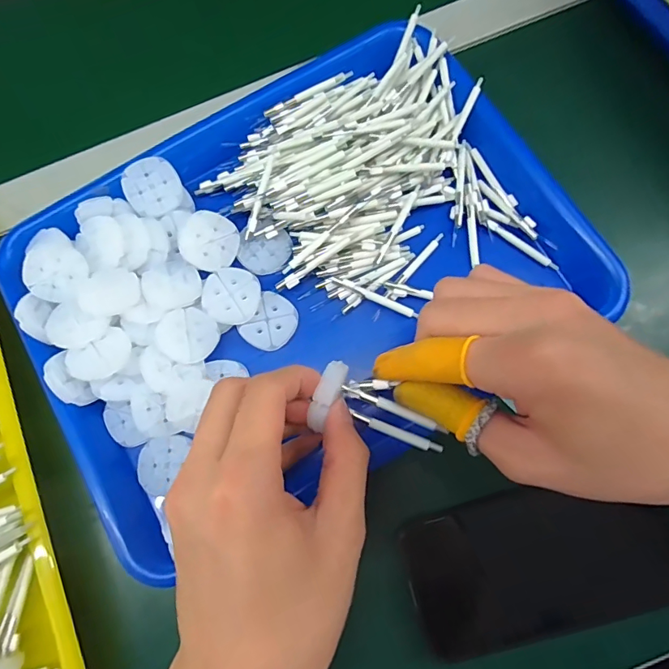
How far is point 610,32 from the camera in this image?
0.36 m

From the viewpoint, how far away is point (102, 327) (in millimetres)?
261

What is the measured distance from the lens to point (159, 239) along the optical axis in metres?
0.29

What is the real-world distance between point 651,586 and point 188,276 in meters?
0.42

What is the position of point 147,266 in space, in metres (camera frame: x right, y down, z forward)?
(-0.118, -0.042, 0.281)

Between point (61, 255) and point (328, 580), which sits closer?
point (328, 580)

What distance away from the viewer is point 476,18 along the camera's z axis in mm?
404

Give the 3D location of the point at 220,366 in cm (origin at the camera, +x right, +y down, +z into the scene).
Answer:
(-7.2, 2.0, 27.7)

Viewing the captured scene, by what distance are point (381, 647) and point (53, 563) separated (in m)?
0.20

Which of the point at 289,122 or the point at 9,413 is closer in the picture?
the point at 9,413

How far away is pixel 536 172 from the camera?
29.8 cm

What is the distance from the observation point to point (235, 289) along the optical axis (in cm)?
28.1

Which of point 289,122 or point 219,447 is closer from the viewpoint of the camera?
point 219,447

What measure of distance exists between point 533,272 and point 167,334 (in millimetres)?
232

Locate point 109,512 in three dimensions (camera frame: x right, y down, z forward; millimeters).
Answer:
(-126, 98, 245)

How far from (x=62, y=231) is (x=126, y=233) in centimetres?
4.4

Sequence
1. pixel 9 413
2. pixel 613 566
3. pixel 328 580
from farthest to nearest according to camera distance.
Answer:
pixel 613 566, pixel 9 413, pixel 328 580

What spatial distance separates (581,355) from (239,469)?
0.13 m

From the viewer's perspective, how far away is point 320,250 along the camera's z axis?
288mm

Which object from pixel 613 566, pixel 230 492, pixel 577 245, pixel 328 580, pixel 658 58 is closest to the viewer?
pixel 230 492

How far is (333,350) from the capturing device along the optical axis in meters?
0.29

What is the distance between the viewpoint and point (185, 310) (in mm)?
274

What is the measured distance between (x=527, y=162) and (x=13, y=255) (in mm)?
328
